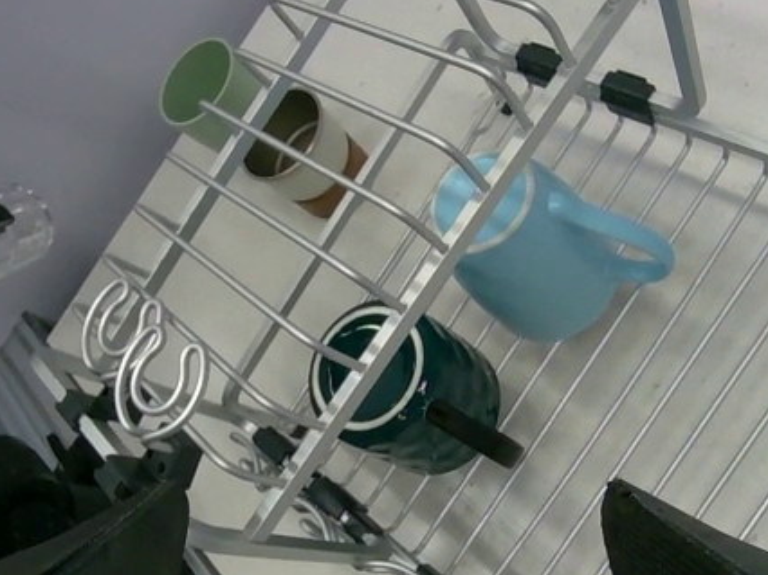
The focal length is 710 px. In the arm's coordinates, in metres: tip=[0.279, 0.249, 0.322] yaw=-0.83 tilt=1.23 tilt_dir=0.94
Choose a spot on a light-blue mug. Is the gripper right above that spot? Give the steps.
Light-blue mug: pixel (545, 267)
Spot straight below the gripper: (660, 555)
Gap right in the picture ≈ -0.021 m
Gap up in the picture ≈ 0.136 m
Picture right, in the arm's axes = (cos(yaw), sin(yaw)) = (cos(-0.83), sin(-0.83)) = (0.675, -0.738)
Picture up, in the arm's axes = (-sin(yaw), cos(yaw)) = (0.738, 0.675)
Move = gap right × picture right + gap up × picture up = -0.021 × (0.675, -0.738) + 0.136 × (0.738, 0.675) = (0.086, 0.107) m
New position = tip + move = (0.279, 0.249) + (0.086, 0.107) = (0.365, 0.356) m
Length of the move = √(0.086² + 0.107²) = 0.137 m
Lined up (within 0.02 m)? 0.137 ≥ 0.02, so no
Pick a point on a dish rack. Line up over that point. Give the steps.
Dish rack: pixel (765, 388)
Spot straight below the gripper: (660, 555)
Gap right in the picture ≈ 0.067 m
Gap up in the picture ≈ 0.090 m
Picture right, in the arm's axes = (cos(yaw), sin(yaw)) = (cos(-0.83), sin(-0.83)) = (0.675, -0.738)
Picture up, in the arm's axes = (-sin(yaw), cos(yaw)) = (0.738, 0.675)
Move = gap right × picture right + gap up × picture up = 0.067 × (0.675, -0.738) + 0.090 × (0.738, 0.675) = (0.112, 0.011) m
New position = tip + move = (0.279, 0.249) + (0.112, 0.011) = (0.391, 0.260) m
Length of the move = √(0.112² + 0.011²) = 0.113 m
Already lined up (within 0.02 m)? 0.113 ≥ 0.02, so no
